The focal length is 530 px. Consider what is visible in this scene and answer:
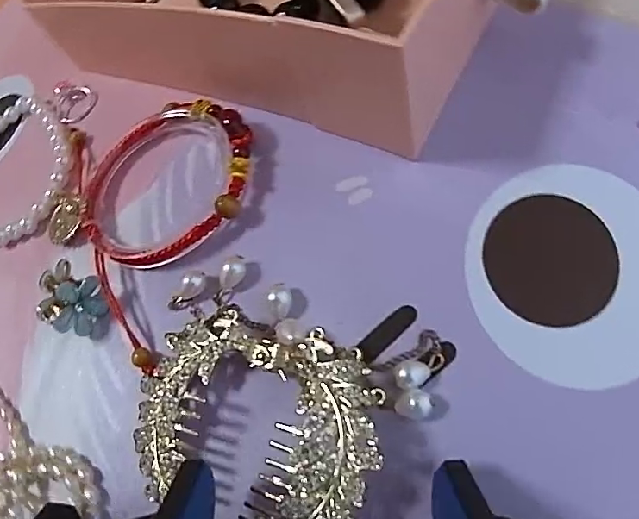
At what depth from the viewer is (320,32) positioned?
0.404 ft

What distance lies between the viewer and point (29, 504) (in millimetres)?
141

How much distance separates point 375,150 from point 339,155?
0.011 metres

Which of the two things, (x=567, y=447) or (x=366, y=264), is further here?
(x=366, y=264)

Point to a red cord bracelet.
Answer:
(166, 190)

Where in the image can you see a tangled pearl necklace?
[19,474]

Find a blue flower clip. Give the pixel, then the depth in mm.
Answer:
(75, 306), 153 mm

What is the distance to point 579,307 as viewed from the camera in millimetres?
131

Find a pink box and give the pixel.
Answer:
[234,42]

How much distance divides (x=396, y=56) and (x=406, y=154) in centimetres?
4.3

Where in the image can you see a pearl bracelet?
(9, 180)

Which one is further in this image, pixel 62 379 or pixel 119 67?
pixel 119 67

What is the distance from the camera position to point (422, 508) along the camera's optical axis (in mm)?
120

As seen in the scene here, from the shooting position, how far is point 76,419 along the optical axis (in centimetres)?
14.9

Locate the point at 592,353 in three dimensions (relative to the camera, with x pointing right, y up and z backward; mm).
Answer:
(73, -23, -125)

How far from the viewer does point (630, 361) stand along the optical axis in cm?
12.2

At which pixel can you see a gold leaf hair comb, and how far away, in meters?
(269,430), 0.136 meters

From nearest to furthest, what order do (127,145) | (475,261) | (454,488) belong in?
(454,488) → (475,261) → (127,145)

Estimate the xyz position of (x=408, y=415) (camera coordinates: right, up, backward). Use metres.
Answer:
(0.023, -0.039, -0.127)

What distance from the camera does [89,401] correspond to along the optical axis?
0.494 ft

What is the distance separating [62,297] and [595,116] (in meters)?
0.179

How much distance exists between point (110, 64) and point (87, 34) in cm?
2.0

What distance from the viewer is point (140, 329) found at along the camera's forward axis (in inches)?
6.14
